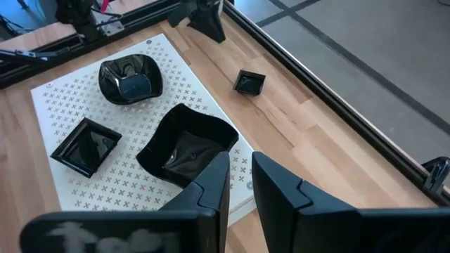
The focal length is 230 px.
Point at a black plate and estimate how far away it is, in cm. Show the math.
Pixel: (130, 77)
Endpoints: (100, 86), (159, 72)
Span in the image = √((159 - 100)² + (86 - 72)²) = 61 px
Physical span ≈ 8.3 cm
Distance from the camera = focal length × physical span / span in the image = 230 × 8.3 / 61 = 31.3 cm
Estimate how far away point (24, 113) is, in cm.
52.3
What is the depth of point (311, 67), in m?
1.672
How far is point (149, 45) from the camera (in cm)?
39.5
